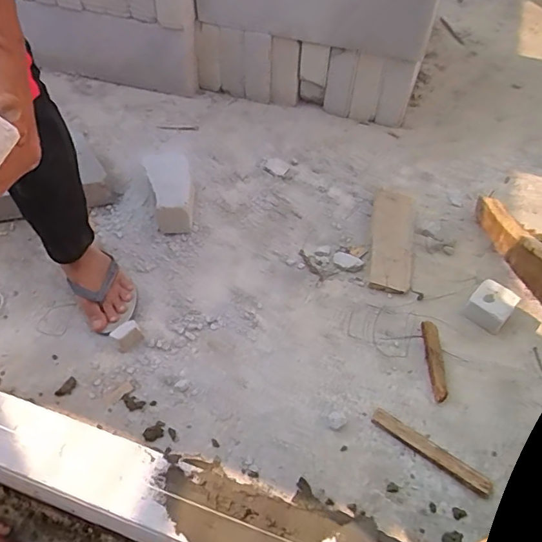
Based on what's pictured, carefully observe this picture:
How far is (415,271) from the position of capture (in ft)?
3.28

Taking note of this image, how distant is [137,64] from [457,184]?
36.11 inches

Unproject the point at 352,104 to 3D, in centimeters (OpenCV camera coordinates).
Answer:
(22.0, -44.9, 130.2)

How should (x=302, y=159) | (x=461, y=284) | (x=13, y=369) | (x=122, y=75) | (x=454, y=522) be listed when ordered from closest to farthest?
(x=454, y=522)
(x=13, y=369)
(x=461, y=284)
(x=302, y=159)
(x=122, y=75)

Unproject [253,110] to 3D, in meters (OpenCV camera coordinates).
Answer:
(-0.050, -0.452, 1.357)

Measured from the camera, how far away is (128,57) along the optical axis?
133.5 cm

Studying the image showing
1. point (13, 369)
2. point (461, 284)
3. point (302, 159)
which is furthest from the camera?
point (302, 159)

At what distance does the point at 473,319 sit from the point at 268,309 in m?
0.39

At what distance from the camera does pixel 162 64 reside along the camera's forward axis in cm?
132.7

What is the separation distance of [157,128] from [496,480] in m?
1.11

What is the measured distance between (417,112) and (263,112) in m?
0.44

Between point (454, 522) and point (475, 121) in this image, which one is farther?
point (475, 121)

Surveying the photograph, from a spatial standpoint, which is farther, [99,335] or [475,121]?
[475,121]

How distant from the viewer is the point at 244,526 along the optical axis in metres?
0.51

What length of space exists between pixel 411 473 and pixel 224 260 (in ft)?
1.73

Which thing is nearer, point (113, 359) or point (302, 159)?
point (113, 359)

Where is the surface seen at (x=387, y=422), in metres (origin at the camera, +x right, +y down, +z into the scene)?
(0.191, 0.249, 0.791)

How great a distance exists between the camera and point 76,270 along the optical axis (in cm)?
92.0

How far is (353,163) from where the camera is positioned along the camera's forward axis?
1215mm

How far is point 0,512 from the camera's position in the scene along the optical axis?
0.70 metres

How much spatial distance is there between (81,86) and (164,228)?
0.66 m

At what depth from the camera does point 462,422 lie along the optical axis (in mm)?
811

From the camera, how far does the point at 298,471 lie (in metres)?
0.76
